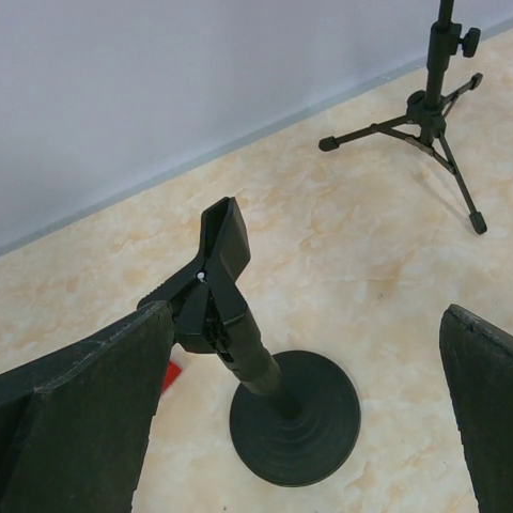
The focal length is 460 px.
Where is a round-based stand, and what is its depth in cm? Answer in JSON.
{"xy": [295, 449], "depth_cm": 36.1}
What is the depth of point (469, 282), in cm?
42.7
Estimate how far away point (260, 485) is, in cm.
36.7
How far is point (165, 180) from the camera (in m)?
0.589
